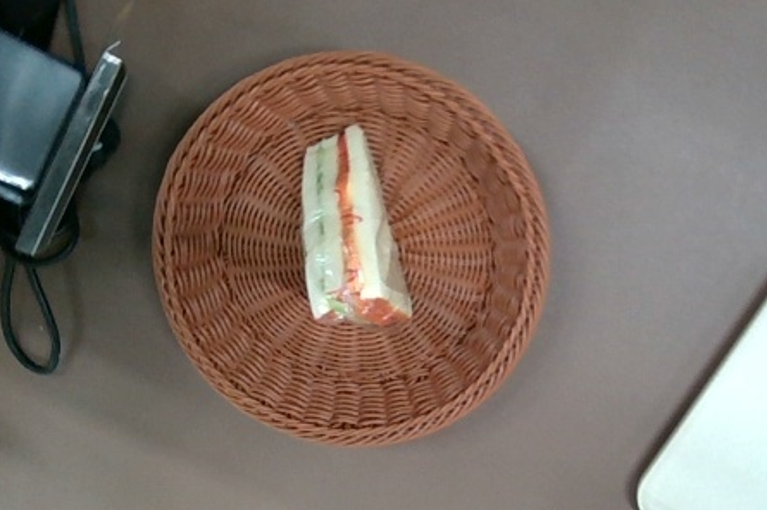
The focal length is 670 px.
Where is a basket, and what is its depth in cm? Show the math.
Position in the image: (228, 354)
Edge pixels: (152, 248), (548, 248)
Size in pixels = 548 − 152 = 396 px
Actual size ≈ 29.2 cm
Depth = focal length × actual size ÷ size in pixels = 670 × 29.2 ÷ 396 = 49.4 cm
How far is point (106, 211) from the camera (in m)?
0.549
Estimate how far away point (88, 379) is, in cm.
58.9
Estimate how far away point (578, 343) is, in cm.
55.7
